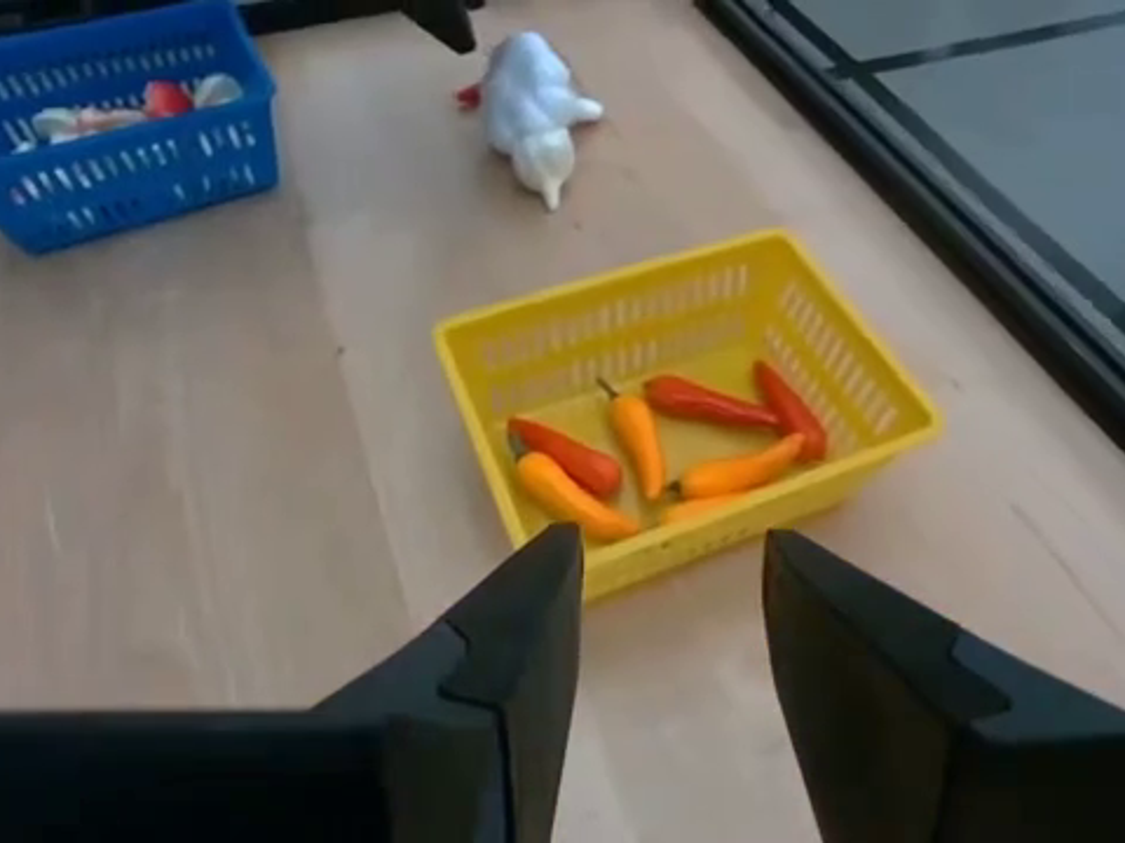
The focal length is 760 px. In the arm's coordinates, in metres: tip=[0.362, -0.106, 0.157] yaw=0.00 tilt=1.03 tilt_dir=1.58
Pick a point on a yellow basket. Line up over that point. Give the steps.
Yellow basket: pixel (732, 303)
Going straight down, the gripper lands at: (648, 810)
Offset right in the image ≈ 0.040 m
Offset up in the image ≈ 0.192 m
Image right, in the arm's axes = (cos(yaw), sin(yaw)) = (cos(0.00), sin(0.00)) = (1.000, 0.000)
Image up, in the arm's axes = (-sin(yaw), cos(yaw)) = (0.000, 1.000)
Move = offset right × image right + offset up × image up = 0.040 × (1.000, 0.000) + 0.192 × (0.000, 1.000) = (0.040, 0.192) m
Target = tip + move = (0.362, -0.106) + (0.040, 0.192) = (0.402, 0.086) m
Length of the move = √(0.040² + 0.192²) = 0.196 m
Lined up to begin with (within 0.02 m)? 0.196 ≥ 0.02, so no
